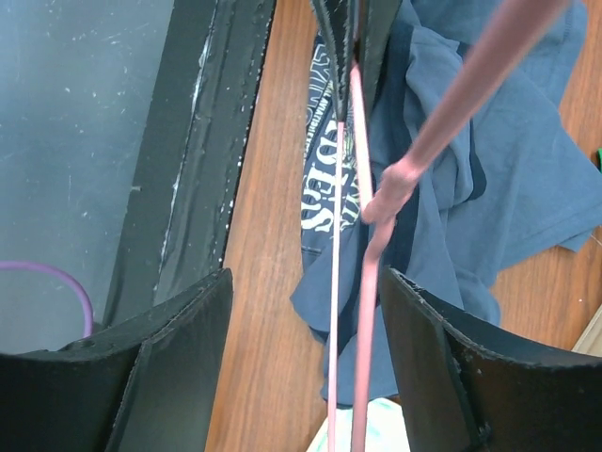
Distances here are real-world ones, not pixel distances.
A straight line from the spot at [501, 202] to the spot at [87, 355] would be 34 cm long.
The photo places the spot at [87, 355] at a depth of 6 cm.
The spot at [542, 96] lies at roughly 33 cm from the camera.
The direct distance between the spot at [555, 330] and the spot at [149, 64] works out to 48 cm.
